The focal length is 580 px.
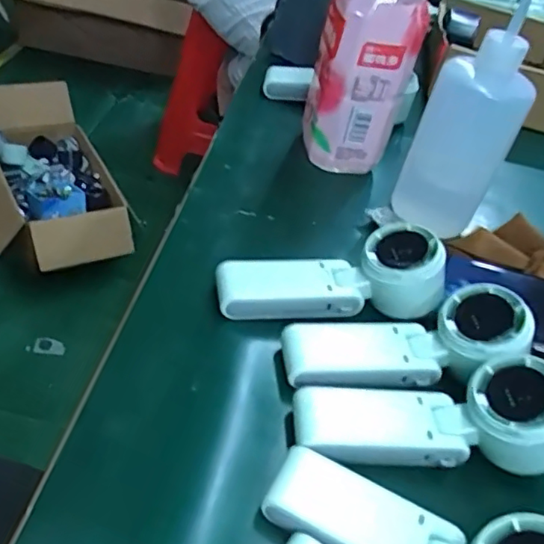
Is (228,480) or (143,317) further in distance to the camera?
(143,317)

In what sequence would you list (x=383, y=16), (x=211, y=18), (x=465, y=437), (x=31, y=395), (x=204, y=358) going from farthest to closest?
(x=211, y=18) → (x=31, y=395) → (x=383, y=16) → (x=204, y=358) → (x=465, y=437)

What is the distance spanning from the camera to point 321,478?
319mm

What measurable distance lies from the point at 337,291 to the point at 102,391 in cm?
17.3

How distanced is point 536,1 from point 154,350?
2.740ft

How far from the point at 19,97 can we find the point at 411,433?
1.402 meters

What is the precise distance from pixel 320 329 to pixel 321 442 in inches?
3.36

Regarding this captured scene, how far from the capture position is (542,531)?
28.1 cm

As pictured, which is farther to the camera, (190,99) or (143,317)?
(190,99)

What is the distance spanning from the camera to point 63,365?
1175mm

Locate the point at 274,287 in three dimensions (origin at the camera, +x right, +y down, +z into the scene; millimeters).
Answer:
(2, 11, 412)

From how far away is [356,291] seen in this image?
42.3cm

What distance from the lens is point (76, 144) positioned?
4.860ft

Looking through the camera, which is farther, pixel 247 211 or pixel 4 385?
pixel 4 385

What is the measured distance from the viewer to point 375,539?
11.71 inches

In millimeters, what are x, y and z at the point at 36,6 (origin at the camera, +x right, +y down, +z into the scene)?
(-799, -902, 1980)

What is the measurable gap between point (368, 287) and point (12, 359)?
952 millimetres

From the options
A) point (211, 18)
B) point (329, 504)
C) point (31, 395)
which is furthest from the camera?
point (211, 18)

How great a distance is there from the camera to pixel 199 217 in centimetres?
48.3

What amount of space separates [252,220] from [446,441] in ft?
0.791

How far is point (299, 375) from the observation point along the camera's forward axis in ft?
1.217

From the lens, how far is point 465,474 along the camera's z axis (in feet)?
1.164

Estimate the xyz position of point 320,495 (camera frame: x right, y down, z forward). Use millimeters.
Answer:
(26, 119, 312)
